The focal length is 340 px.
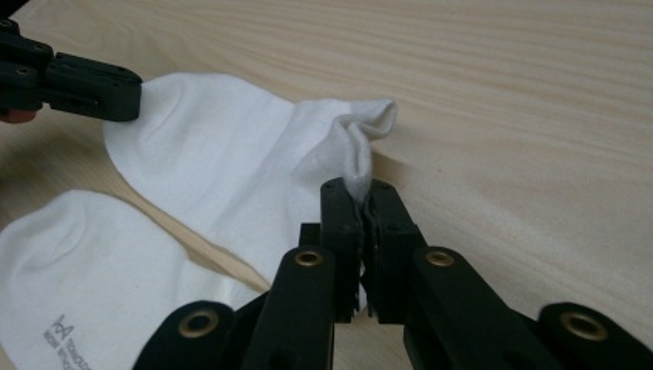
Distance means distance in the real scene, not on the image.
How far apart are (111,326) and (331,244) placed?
12.5cm

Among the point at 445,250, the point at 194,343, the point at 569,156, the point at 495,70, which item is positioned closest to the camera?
the point at 194,343

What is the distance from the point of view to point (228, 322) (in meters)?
0.055

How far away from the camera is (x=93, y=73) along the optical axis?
17.3 cm

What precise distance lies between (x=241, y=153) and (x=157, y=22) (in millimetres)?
172

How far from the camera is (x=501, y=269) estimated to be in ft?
0.377

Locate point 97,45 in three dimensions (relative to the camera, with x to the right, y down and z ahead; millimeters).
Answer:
(-188, -115, 274)

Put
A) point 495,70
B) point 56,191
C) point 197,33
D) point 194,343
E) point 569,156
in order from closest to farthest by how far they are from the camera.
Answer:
point 194,343
point 569,156
point 495,70
point 56,191
point 197,33

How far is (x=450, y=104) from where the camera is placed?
5.99 inches

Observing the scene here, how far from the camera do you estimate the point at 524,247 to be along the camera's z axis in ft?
0.381

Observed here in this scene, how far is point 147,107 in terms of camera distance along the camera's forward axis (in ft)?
0.626

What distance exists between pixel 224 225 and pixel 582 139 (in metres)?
0.150

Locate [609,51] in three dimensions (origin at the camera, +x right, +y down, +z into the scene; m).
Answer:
(0.121, -0.057, 0.142)

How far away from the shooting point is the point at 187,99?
187 mm

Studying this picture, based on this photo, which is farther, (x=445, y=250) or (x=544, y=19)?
(x=544, y=19)

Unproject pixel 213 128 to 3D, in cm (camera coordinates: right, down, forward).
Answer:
(-6.1, -3.0, 18.2)

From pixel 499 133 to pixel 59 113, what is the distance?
287mm

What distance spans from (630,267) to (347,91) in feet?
0.433

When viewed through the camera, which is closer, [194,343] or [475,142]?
[194,343]

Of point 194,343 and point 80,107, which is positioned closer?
point 194,343

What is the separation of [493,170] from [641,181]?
4.7 cm

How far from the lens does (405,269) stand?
0.074 meters

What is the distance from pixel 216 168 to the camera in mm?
171
